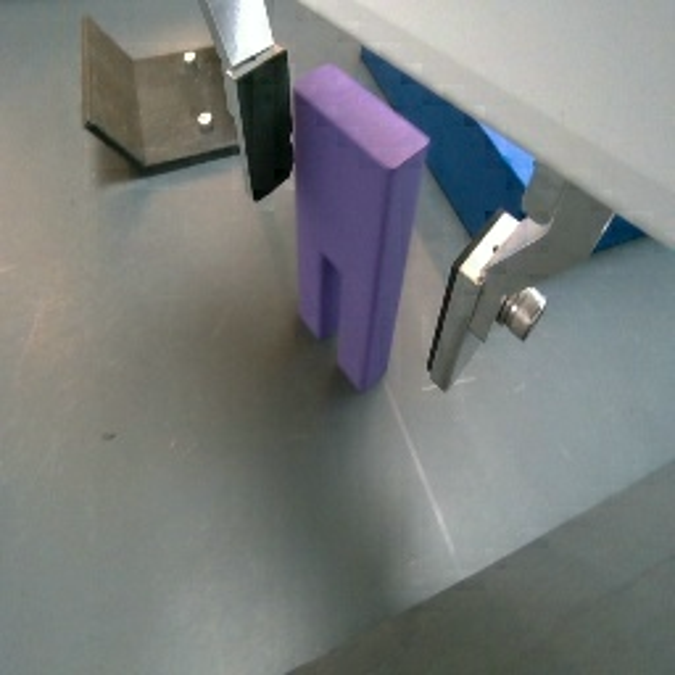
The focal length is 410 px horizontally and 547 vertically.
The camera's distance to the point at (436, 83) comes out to 7.9 cm.
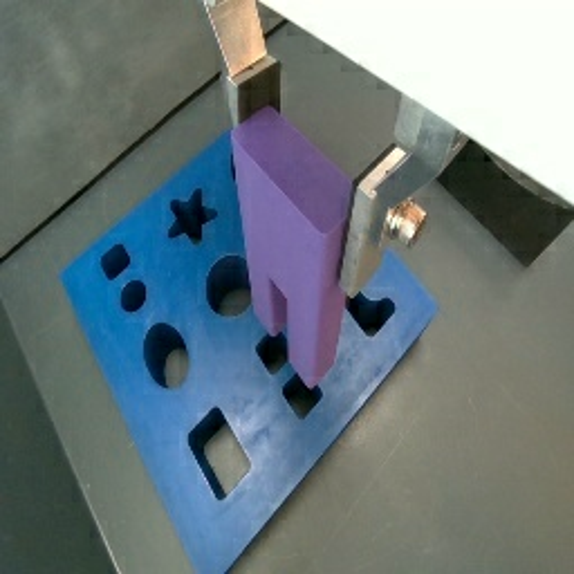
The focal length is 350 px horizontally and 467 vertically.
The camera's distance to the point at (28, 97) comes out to 35.2 cm.
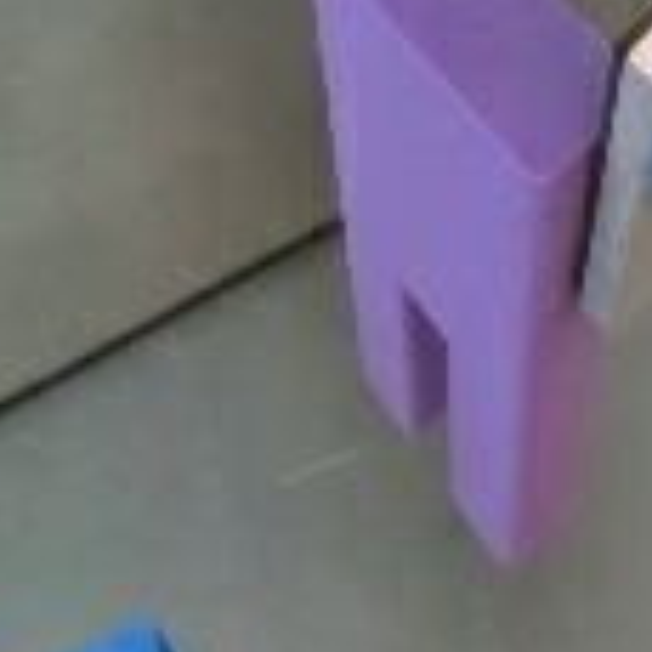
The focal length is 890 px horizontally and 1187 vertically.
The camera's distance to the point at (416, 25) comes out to 13.5 cm.
